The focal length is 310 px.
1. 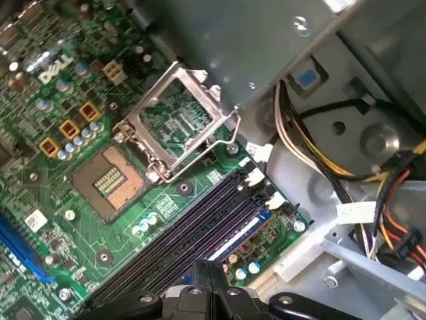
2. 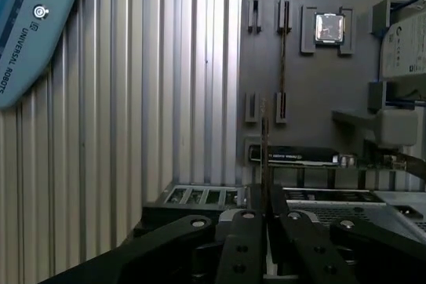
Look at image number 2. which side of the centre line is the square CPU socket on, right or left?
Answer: right
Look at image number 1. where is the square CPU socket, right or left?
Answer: left
